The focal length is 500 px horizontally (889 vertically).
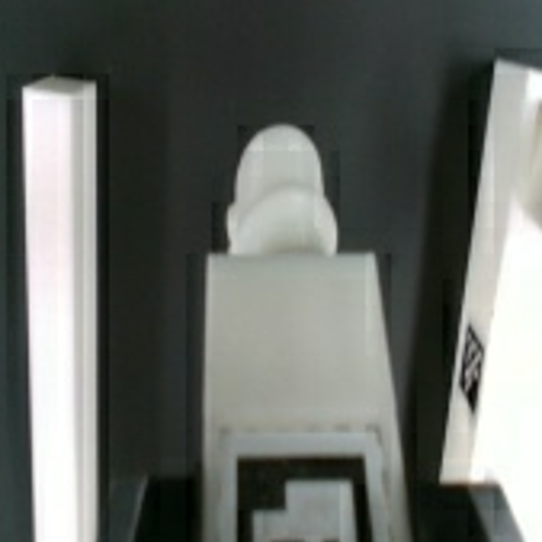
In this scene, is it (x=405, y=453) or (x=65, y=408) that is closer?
(x=65, y=408)

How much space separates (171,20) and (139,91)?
2.4 cm

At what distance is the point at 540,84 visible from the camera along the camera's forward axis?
0.704 feet

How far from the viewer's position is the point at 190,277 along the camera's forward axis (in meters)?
0.25

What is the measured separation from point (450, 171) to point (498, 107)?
26 millimetres

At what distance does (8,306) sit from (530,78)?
0.827ft

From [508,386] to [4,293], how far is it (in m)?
0.26

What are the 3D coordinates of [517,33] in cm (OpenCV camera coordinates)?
(11.4, -6.2, 23.4)

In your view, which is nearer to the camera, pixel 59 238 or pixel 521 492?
pixel 59 238

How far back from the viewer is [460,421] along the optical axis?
0.25 meters

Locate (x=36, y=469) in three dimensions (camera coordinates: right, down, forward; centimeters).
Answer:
(-11.0, 5.3, 24.1)

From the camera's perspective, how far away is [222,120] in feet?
0.79

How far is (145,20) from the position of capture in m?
0.23

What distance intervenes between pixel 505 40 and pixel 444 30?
2.8 cm

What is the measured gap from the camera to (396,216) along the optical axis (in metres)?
0.25

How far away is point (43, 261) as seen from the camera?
224 millimetres

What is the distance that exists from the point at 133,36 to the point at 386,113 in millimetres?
121

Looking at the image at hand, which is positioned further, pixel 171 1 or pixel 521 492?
pixel 521 492

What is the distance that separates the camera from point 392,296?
0.839ft

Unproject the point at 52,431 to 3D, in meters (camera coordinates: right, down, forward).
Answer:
(-0.101, 0.042, 0.237)

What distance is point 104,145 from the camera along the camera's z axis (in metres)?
0.24
